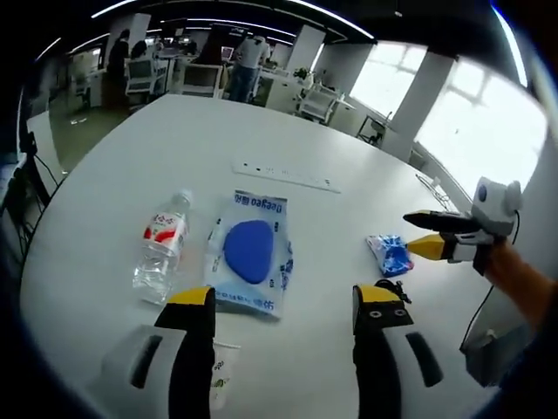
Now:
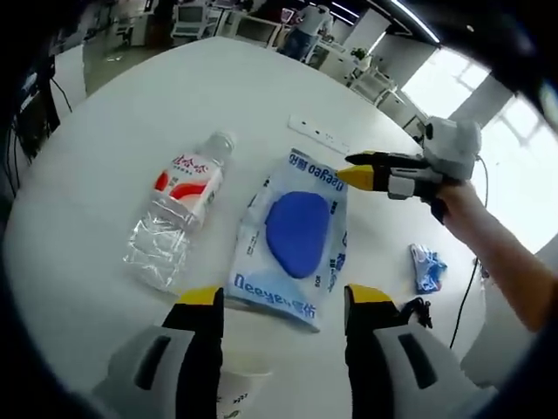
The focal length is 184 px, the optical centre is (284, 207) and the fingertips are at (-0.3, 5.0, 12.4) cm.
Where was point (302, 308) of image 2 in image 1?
[262, 304]
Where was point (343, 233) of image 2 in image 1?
[288, 243]
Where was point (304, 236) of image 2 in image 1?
[255, 252]
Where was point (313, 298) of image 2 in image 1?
[270, 295]
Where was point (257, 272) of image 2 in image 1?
[222, 283]
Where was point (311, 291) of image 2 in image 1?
[267, 291]
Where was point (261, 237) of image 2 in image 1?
[221, 259]
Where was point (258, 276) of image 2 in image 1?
[223, 285]
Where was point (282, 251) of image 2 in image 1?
[239, 267]
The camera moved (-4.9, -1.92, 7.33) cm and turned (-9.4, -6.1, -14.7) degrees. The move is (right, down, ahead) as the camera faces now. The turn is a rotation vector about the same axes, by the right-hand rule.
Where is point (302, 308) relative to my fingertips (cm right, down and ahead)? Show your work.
In image 1: (262, 304)
Lens distortion: large, but it has little effect on this depth
With the camera's turn undone = (262, 304) rotated by (9.4, 6.1, 14.7) degrees = (264, 262)
Disparity in y = 262 − 308 = -46 px
Pixels from centre = 262 − 207 = 55 px
Depth = (focal length × move down − pixels from centre × move ahead) ÷ disparity = (184 × (-1.92) − 55 × 7.33) ÷ (-46) = (-353.28 − 403.15) ÷ (-46) = -756.43 ÷ (-46) = 16.4 cm
Right of the camera ≈ 1.8 cm
Down from the camera ≈ 10.1 cm
Offset = (right, down, depth) − fingertips = (1.8, 10.1, 16.4) − (-0.3, 5.0, 12.4) = (2.1, 5.1, 4.0) cm
Between the fingers? no
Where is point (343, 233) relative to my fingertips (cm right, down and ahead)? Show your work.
In image 1: (288, 243)
Lens distortion: too large to triangulate
Depth ≈ 23.2 cm
Right of the camera ≈ 7.9 cm
Down from the camera ≈ 3.4 cm
Offset = (right, down, depth) − fingertips = (7.9, 3.4, 23.2) − (-0.3, 5.0, 12.4) = (8.2, -1.6, 10.8) cm
Between the fingers? no
